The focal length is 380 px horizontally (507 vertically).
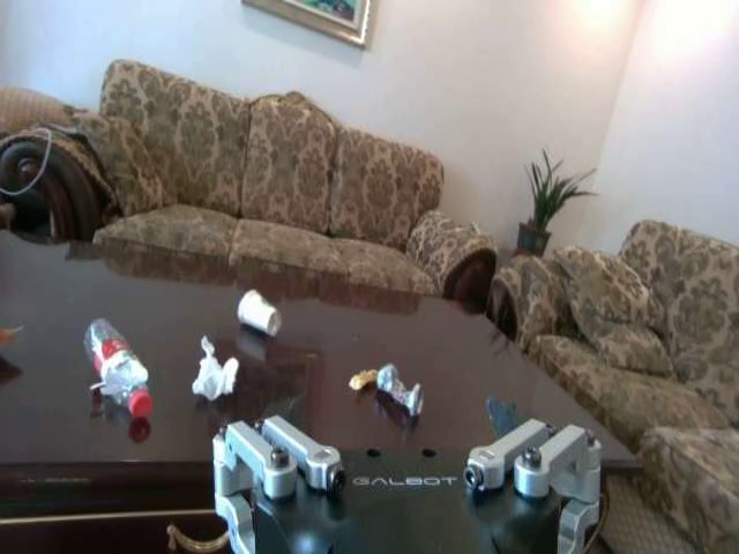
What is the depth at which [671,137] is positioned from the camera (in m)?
2.74

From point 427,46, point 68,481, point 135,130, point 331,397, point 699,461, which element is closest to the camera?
point 68,481

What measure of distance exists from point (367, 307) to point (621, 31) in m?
3.13

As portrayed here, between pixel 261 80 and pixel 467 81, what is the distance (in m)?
1.50

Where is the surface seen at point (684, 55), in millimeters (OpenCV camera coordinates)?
(2257, -1222, 2717)

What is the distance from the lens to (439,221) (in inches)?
95.01

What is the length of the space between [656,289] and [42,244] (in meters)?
2.59

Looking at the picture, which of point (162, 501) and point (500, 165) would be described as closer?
point (162, 501)

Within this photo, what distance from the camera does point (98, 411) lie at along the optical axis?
2.134 ft

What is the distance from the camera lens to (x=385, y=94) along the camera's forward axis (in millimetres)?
2700

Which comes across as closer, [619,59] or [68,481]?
[68,481]

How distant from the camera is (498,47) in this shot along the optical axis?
2.84 m

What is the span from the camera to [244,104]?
2259mm

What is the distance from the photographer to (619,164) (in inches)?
123.09

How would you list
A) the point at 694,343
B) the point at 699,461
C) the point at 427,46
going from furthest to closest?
the point at 427,46 → the point at 694,343 → the point at 699,461

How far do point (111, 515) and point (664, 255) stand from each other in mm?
2364

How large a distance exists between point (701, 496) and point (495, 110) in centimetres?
236.0

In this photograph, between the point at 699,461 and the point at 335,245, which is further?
the point at 335,245

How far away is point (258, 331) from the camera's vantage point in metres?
1.03

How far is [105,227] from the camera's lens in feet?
5.27

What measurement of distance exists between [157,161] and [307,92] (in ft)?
3.31

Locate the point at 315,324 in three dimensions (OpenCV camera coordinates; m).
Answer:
(-0.176, 0.101, 1.148)

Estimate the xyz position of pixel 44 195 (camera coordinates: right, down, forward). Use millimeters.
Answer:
(-1332, -257, 1508)
